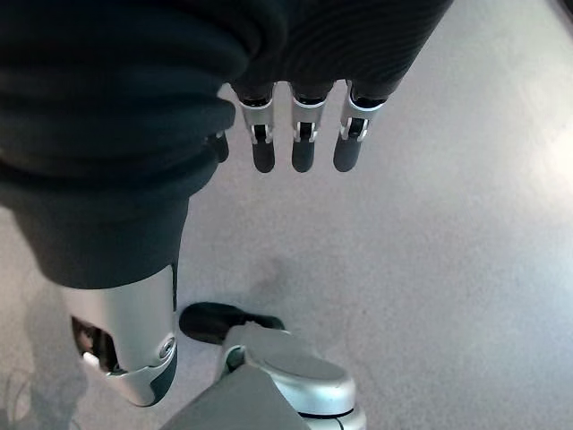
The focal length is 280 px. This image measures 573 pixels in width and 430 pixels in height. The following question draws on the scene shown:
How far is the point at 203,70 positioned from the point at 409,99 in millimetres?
766

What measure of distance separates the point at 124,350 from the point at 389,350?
54.0cm

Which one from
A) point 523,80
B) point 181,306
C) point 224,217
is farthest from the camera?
point 523,80

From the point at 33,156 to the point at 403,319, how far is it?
61.2 centimetres

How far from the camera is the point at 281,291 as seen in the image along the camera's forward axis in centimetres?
56.1

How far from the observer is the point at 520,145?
0.665 meters

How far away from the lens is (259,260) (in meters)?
0.577

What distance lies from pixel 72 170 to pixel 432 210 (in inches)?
26.63

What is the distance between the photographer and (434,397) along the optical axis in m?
0.522

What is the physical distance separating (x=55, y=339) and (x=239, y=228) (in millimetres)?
388

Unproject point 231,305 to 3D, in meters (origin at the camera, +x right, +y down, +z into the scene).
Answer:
(-0.082, 0.149, 0.546)

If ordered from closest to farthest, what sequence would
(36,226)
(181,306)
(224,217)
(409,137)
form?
1. (36,226)
2. (181,306)
3. (224,217)
4. (409,137)

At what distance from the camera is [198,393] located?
50.3 centimetres

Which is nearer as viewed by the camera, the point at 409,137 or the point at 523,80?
the point at 409,137

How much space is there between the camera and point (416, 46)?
0.084 metres

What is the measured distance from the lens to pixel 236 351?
280 millimetres

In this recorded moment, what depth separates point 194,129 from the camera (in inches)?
2.66

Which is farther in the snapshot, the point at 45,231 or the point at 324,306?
the point at 324,306

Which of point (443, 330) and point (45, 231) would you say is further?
point (443, 330)

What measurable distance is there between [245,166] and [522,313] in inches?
25.35

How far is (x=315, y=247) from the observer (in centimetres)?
58.7

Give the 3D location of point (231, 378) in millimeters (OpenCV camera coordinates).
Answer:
(-35, 121, 229)

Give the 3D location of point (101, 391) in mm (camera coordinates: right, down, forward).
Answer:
(-301, 284, 494)
